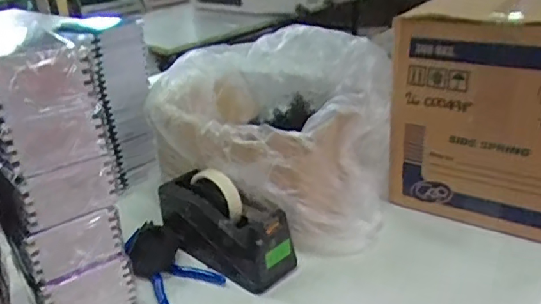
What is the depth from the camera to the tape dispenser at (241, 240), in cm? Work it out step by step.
Opposite edges: (159, 186), (295, 269)
Physical span across the line of sight ≈ 22.0 cm
Span in the image = sqrt((295 - 159)^2 + (269 - 186)^2) = 159 px
Focal length ≈ 510 px
Depth = focal length * physical span / span in the image = 510 * 22.0 / 159 = 70.6 cm
